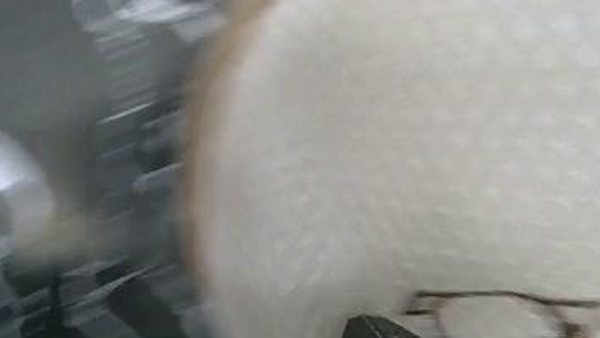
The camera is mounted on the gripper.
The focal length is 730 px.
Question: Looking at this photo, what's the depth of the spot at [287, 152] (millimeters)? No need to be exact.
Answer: 167

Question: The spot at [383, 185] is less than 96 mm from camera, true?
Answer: no

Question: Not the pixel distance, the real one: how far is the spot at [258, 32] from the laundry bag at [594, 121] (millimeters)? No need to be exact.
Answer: 74

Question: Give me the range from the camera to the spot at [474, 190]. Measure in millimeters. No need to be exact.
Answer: 168

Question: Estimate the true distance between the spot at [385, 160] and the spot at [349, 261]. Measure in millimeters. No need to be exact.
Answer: 24

